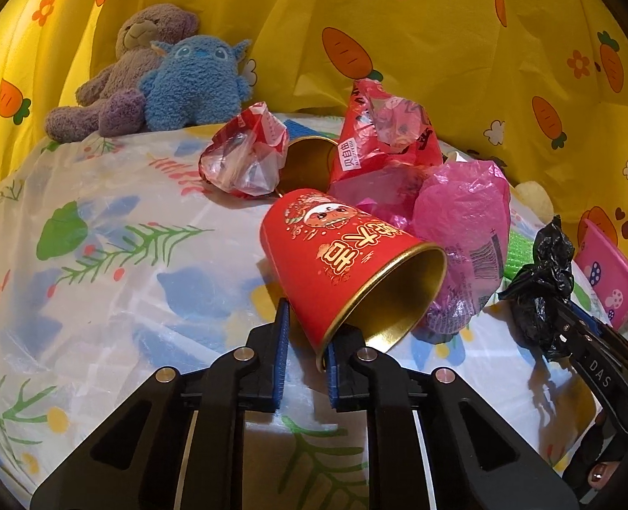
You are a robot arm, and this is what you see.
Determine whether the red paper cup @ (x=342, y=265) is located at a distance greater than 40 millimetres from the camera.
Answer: Yes.
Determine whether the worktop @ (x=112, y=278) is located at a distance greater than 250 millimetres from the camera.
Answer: No.
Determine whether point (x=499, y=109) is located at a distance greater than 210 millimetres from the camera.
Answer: Yes.
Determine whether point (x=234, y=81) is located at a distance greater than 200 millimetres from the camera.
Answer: Yes.
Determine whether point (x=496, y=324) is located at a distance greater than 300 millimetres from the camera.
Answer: No.
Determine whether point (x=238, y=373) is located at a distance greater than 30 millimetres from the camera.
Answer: Yes.
